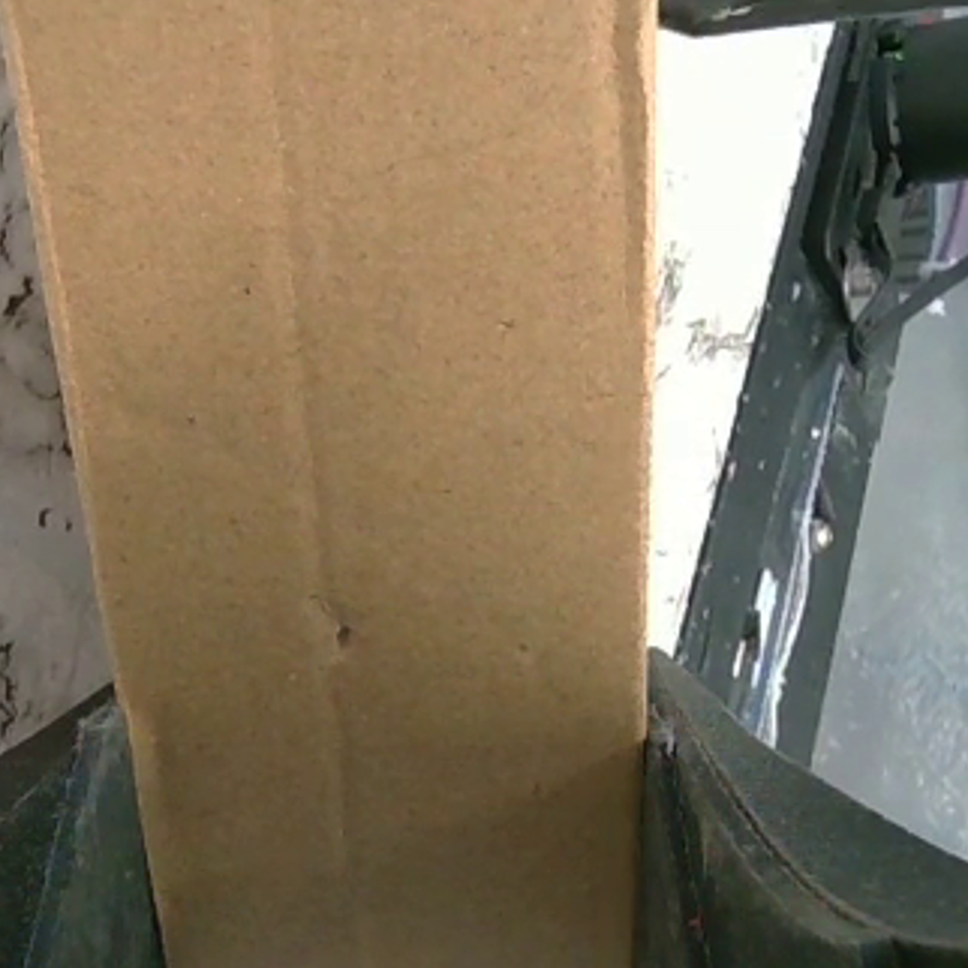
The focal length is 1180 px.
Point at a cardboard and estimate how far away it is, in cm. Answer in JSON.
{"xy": [326, 31], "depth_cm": 8.7}
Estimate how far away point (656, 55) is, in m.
0.089
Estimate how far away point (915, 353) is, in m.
0.541
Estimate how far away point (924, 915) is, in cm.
6.6
